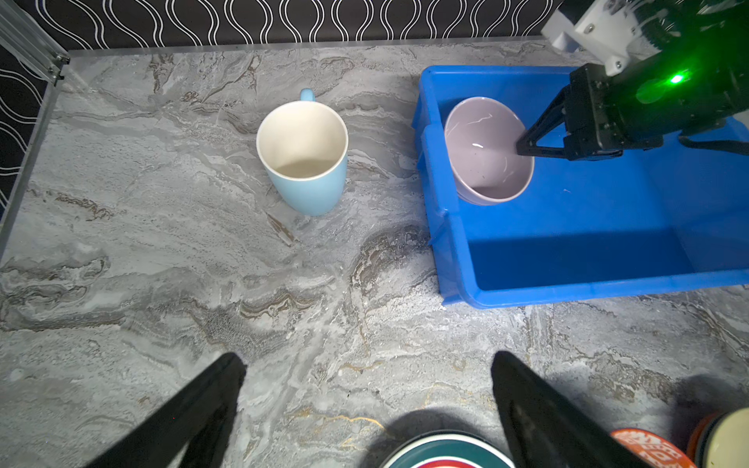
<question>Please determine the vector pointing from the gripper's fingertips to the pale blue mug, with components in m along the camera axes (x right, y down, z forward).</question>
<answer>[-0.075, -0.118, 0.216]</answer>
